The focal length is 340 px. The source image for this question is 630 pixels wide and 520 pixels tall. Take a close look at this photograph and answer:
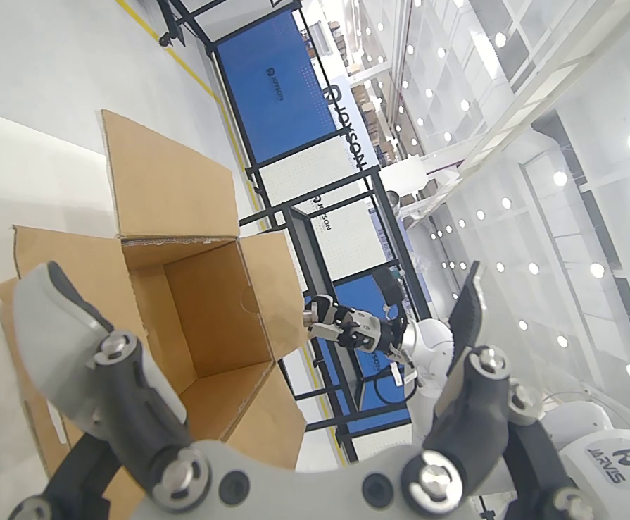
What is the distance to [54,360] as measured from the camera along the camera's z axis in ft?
0.254

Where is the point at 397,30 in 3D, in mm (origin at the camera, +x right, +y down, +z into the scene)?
(1283, -3557, 5063)

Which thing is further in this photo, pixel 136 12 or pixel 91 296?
pixel 136 12

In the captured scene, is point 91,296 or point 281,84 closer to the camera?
point 91,296

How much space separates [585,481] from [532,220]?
5.735 meters

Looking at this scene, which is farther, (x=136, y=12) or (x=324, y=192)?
(x=136, y=12)

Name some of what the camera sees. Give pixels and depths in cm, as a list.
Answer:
- open cardboard box (207,311): 60.5 cm

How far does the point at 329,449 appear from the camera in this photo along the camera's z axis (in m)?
2.983

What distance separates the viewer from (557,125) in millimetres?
4553

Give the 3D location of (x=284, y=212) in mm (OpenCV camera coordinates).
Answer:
(-108, -168, 1192)

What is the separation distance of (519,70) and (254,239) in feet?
16.865

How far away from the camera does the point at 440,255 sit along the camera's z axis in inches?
238.67

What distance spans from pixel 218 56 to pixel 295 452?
386.9 centimetres

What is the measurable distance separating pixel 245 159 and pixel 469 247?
4.579 meters

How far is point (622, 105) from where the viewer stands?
3.738 metres

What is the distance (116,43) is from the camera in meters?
1.819

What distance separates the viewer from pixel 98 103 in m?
1.525

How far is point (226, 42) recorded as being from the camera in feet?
11.044
